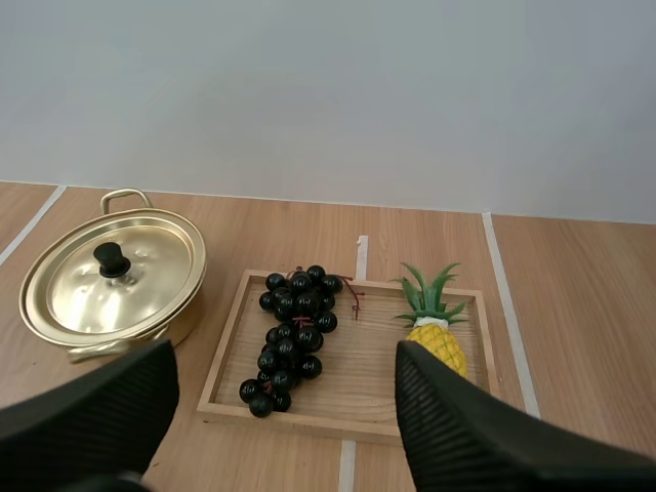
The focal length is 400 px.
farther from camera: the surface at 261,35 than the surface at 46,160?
no
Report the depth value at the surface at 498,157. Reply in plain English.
It's 0.473 m away.
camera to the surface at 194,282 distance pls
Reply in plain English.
0.372 m.
